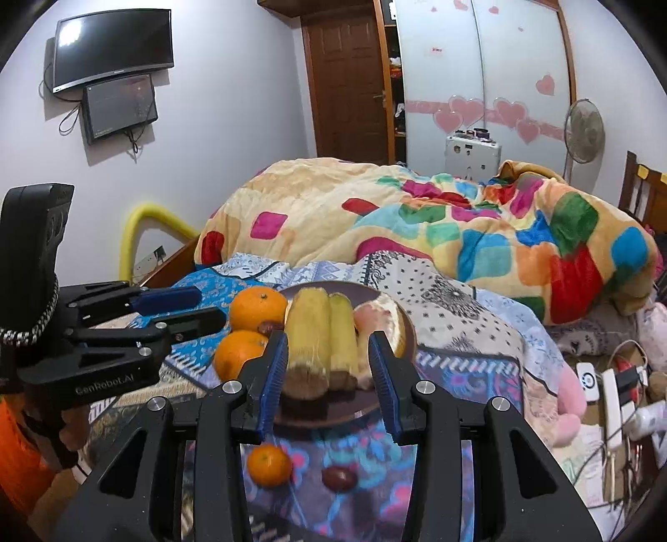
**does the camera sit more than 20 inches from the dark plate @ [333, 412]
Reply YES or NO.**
NO

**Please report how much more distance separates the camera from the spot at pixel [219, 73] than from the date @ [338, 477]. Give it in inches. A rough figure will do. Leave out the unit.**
44

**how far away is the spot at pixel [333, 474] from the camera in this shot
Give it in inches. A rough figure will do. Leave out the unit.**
6

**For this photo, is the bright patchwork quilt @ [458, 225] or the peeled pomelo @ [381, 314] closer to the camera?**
peeled pomelo

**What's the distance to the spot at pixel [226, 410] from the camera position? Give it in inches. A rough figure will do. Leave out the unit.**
3

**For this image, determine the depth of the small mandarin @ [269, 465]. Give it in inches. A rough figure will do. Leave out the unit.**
6

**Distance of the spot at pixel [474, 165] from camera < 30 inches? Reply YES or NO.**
NO

